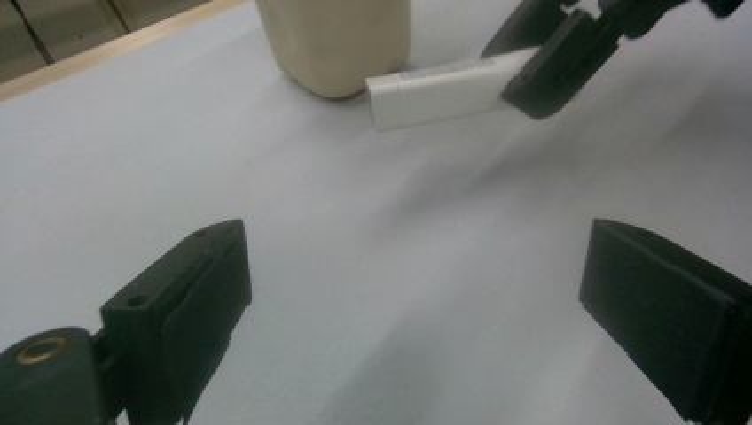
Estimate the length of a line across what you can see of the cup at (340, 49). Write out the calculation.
Physical size ≈ 9.3 cm
Edge pixels: (272, 49), (408, 49)
Apparent size = 408 - 272 = 136 px
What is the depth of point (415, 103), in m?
0.16
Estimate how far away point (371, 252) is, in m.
0.18
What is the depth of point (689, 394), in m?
0.07
